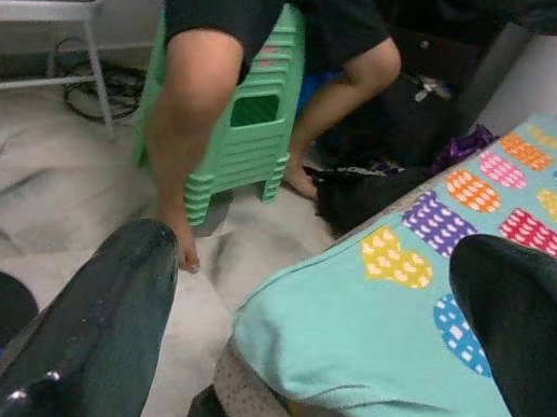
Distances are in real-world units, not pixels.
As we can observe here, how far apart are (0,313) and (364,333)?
28.79 inches

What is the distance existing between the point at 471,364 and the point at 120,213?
91.1cm

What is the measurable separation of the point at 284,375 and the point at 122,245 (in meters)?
0.405

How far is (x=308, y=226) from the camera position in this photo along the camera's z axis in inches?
52.82

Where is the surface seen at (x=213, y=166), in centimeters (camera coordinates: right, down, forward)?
(-14.8, -9.5, 102.3)

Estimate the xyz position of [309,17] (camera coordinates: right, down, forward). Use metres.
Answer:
(0.067, -0.406, 0.947)

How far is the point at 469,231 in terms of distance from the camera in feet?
2.485

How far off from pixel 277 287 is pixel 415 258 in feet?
0.806

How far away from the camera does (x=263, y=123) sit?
1.047 m

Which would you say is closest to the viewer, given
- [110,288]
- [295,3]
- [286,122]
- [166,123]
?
[110,288]

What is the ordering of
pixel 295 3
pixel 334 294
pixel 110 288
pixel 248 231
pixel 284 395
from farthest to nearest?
pixel 248 231 → pixel 295 3 → pixel 334 294 → pixel 284 395 → pixel 110 288

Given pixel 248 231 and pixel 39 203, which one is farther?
pixel 248 231

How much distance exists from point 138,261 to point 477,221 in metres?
0.811

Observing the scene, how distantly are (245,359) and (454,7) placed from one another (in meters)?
1.048

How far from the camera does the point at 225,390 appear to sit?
56.4 cm

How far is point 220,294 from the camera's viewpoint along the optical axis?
1.064m

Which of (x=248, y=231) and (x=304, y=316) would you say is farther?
(x=248, y=231)

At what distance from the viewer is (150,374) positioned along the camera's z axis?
0.085 metres

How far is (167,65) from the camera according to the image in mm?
750

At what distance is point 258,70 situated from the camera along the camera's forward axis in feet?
3.111

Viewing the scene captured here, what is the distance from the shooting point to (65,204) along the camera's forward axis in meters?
1.113

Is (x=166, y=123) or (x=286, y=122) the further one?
(x=286, y=122)

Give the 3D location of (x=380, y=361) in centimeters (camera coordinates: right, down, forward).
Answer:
(11.5, 17.2, 48.5)
